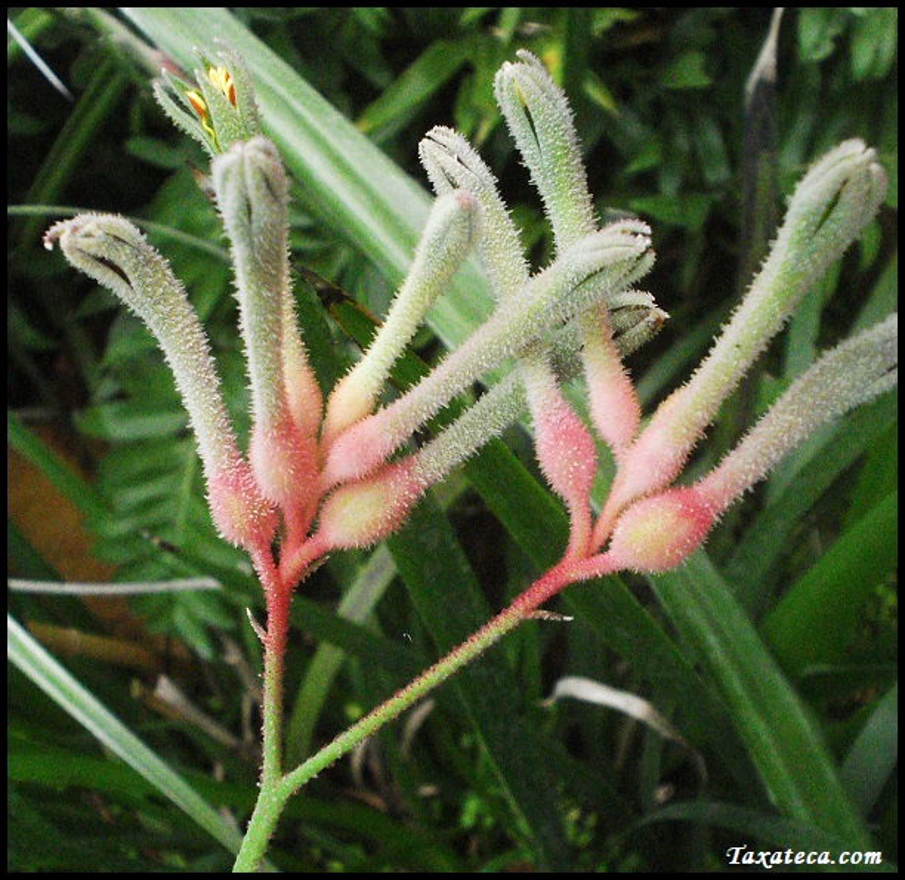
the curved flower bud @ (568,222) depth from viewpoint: 5 in
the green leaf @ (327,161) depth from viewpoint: 6 in
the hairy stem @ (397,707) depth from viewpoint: 4 in
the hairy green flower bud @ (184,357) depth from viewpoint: 5 in
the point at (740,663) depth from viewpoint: 7 in
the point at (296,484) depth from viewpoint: 5 in
